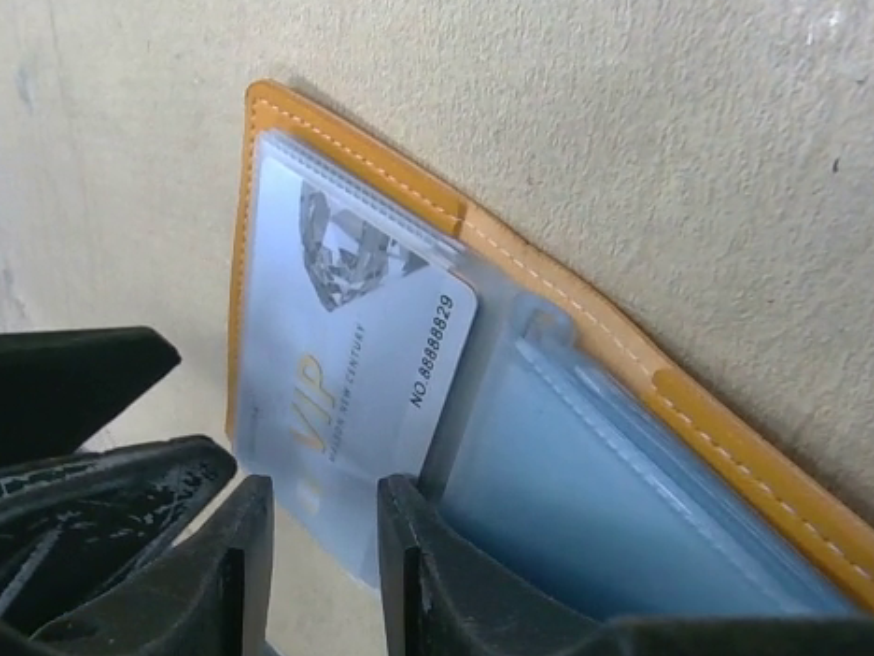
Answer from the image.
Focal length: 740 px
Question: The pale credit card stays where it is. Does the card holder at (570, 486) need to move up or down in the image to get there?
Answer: up

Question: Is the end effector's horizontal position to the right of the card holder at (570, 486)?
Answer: No.

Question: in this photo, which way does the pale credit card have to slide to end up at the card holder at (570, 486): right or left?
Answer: right

